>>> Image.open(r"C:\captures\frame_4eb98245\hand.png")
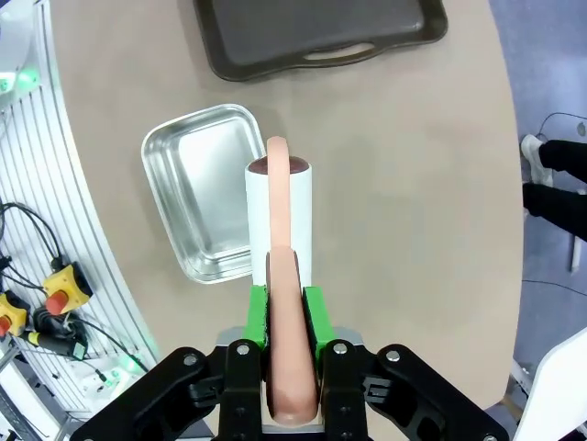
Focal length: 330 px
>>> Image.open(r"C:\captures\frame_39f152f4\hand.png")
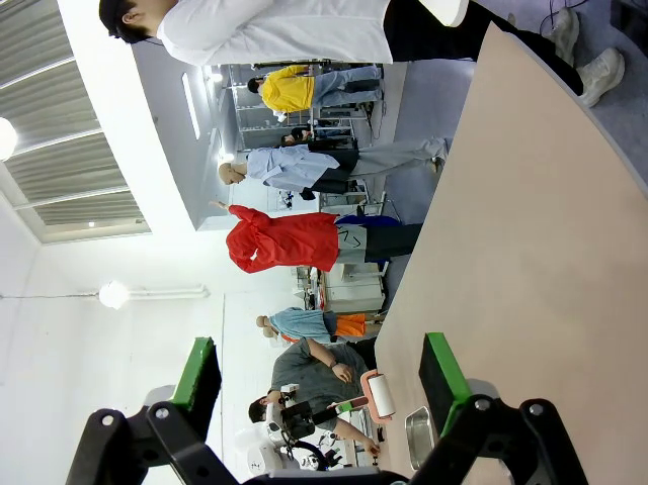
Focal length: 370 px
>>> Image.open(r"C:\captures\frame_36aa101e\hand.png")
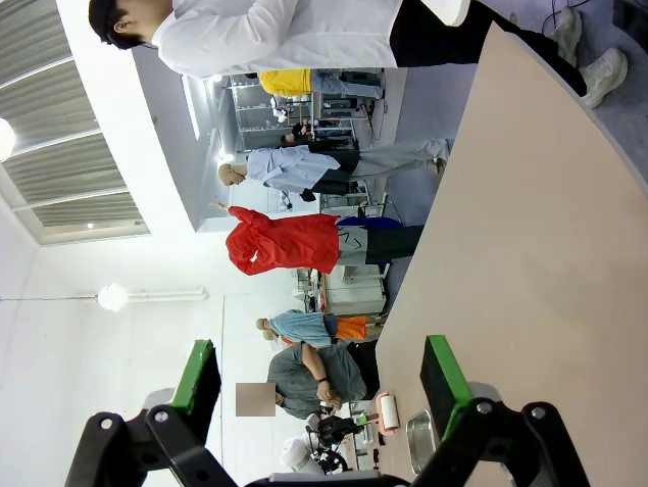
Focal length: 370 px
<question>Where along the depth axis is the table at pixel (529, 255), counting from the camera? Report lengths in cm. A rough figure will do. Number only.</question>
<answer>39</answer>
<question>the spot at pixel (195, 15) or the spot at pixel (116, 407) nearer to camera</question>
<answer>spot at pixel (195, 15)</answer>
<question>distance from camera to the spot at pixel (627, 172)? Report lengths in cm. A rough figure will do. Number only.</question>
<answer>23</answer>
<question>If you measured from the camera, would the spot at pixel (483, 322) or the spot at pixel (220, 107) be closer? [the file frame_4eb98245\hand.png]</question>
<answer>spot at pixel (220, 107)</answer>
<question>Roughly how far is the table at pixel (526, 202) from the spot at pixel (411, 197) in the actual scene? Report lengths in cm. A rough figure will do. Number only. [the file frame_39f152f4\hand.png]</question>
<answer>309</answer>
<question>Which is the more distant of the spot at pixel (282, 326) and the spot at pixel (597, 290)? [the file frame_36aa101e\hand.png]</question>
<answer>spot at pixel (282, 326)</answer>
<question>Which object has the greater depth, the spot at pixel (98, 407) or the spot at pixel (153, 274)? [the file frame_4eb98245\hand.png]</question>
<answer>spot at pixel (98, 407)</answer>
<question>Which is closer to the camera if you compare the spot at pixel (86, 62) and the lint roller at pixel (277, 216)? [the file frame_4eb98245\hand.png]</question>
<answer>lint roller at pixel (277, 216)</answer>
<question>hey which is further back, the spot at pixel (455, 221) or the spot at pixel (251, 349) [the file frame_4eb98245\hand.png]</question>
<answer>spot at pixel (455, 221)</answer>
